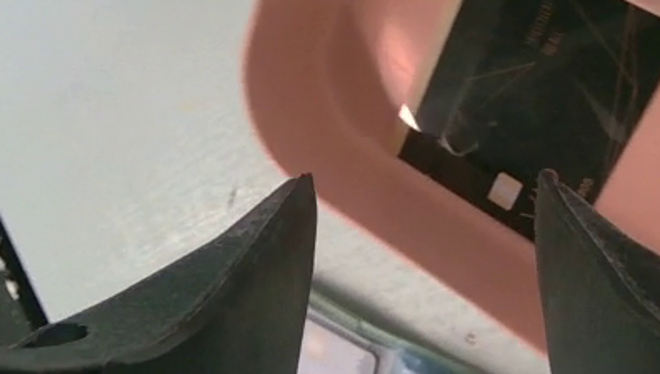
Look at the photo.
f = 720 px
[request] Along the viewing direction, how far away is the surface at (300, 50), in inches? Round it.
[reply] Around 10 in
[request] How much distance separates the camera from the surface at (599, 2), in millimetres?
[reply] Around 195 mm
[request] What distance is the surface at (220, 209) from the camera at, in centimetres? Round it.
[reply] Around 32 cm
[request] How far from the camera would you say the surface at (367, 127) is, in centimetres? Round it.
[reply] Around 25 cm
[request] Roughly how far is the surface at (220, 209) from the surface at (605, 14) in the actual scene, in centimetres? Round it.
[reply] Around 19 cm
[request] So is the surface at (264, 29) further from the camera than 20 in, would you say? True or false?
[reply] False
